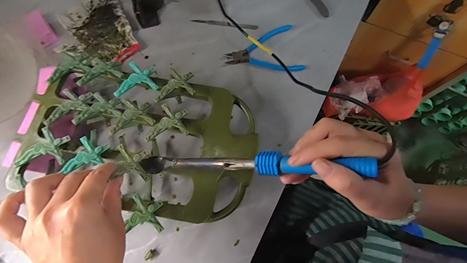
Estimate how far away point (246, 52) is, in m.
0.44
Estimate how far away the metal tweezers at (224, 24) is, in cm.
48.5
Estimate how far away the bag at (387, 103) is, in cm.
76.8
